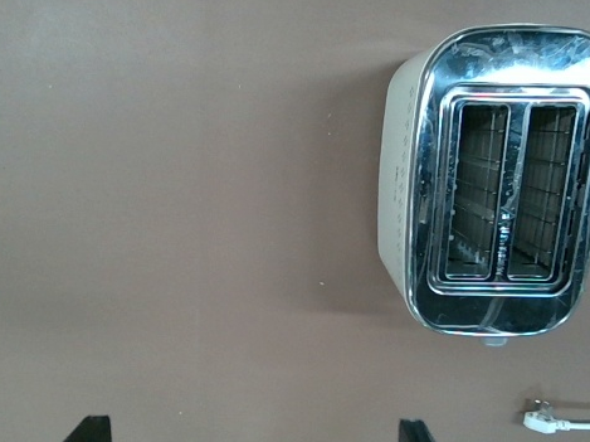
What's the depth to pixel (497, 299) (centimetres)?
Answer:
39.9 centimetres
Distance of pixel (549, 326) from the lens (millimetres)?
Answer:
404 millimetres
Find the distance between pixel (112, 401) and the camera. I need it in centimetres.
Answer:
61.8 centimetres
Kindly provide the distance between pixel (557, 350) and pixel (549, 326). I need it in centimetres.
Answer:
23.9 centimetres
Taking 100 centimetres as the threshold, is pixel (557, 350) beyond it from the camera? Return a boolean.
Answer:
False
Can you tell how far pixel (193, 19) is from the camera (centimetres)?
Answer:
53.0 centimetres
